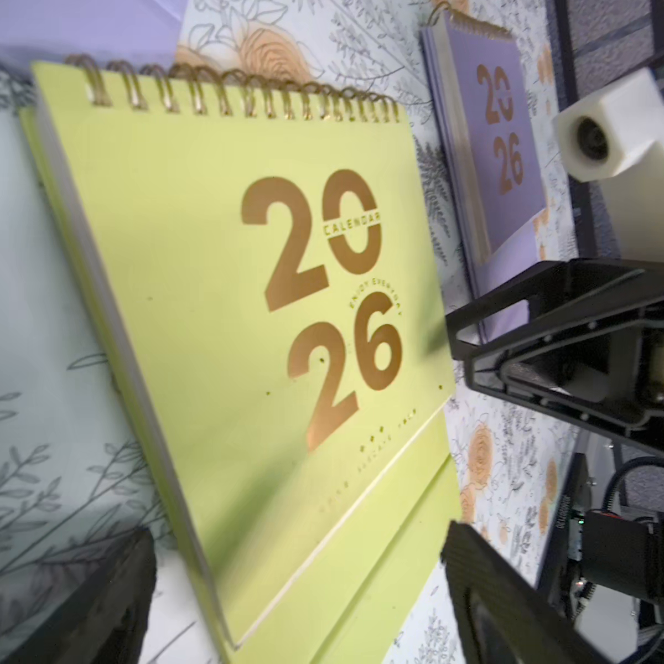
Relative to the TCP, is the yellow-green calendar at (x=238, y=203) off to the right?
(A) Yes (B) No
B

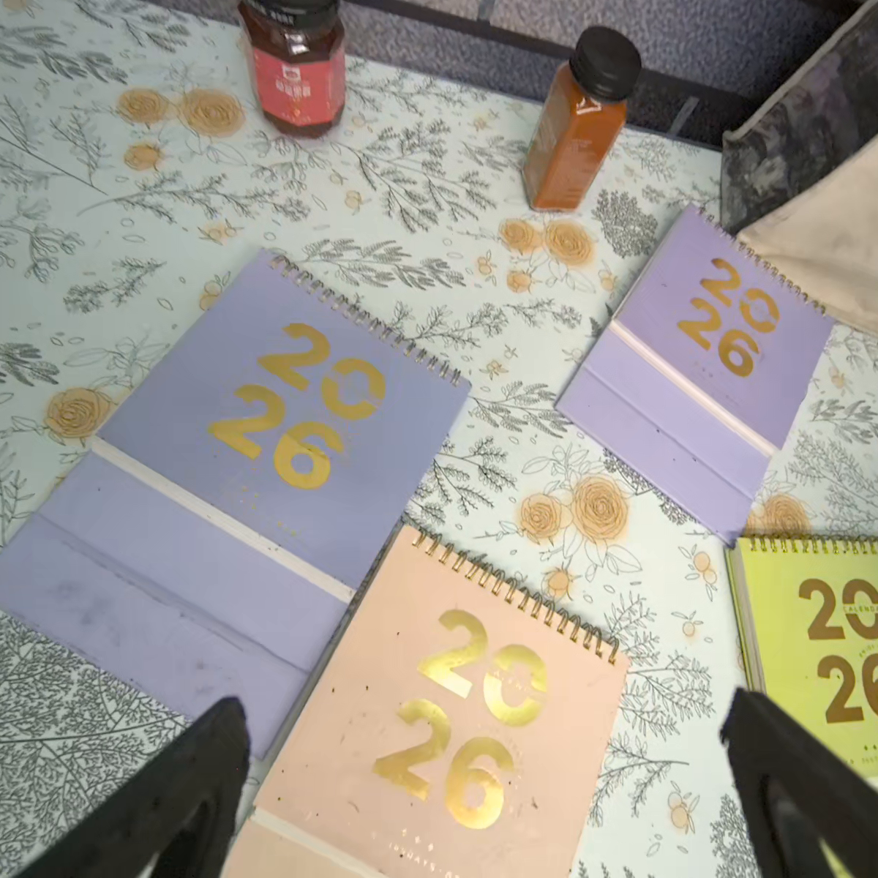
Relative to the TCP, is the lilac calendar at (x=689, y=385) off to the right?
(A) No (B) Yes
B

